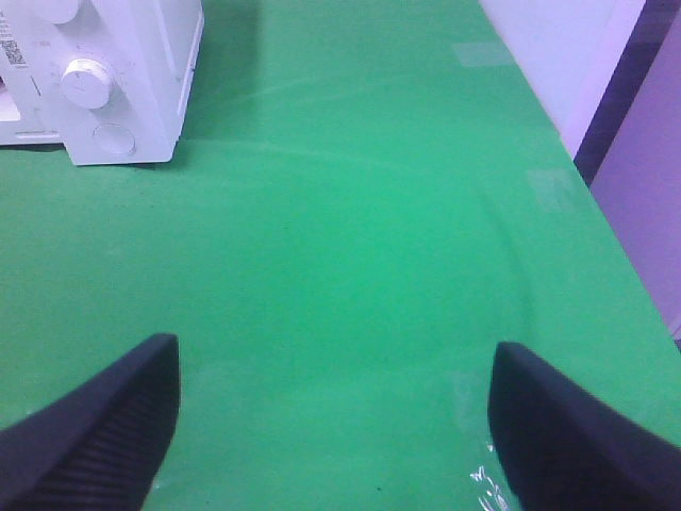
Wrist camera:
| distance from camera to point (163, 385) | 10 centimetres |
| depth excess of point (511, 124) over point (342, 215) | 8 centimetres |
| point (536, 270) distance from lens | 44 centimetres |
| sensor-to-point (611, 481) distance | 7 centimetres |
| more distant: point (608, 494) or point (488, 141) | Point (488, 141) |
